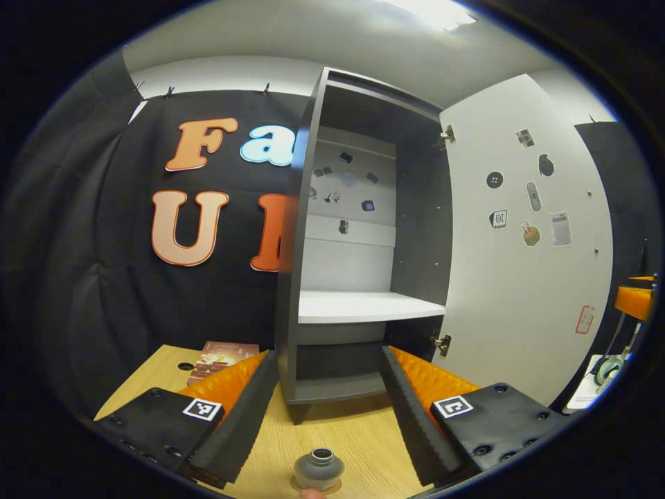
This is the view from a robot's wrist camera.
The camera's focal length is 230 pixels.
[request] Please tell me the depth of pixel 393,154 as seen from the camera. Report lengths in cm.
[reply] 72.6 centimeters
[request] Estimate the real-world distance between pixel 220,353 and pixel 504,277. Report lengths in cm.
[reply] 68.8 centimeters
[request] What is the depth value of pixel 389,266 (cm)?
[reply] 69.6 centimeters
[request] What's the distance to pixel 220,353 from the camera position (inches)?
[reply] 18.9 inches
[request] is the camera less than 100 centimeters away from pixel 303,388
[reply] yes
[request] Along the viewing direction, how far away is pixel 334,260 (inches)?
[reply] 25.7 inches
